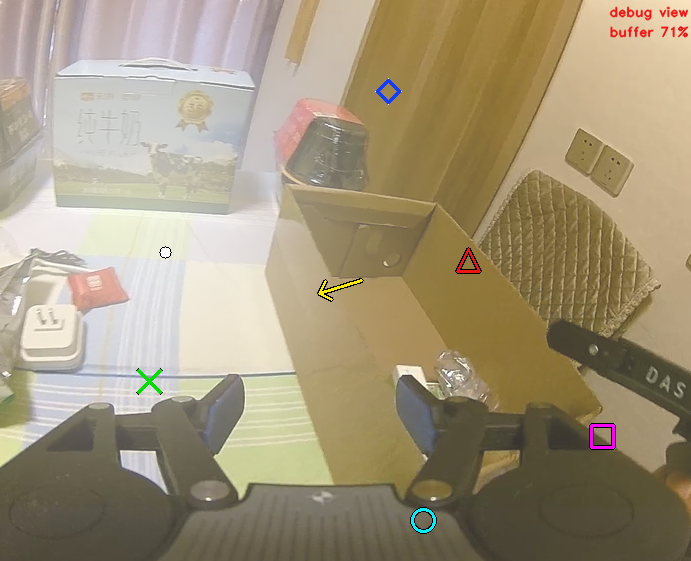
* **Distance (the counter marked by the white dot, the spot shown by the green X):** 19.6 centimetres
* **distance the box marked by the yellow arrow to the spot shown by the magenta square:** 75.1 centimetres
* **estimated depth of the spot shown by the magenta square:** 63.9 centimetres
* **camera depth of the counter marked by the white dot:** 44.6 centimetres
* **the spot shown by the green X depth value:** 30.7 centimetres
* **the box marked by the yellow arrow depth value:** 31.3 centimetres
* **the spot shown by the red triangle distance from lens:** 44.7 centimetres
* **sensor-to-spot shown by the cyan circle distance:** 5.2 centimetres
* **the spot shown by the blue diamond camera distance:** 67.3 centimetres
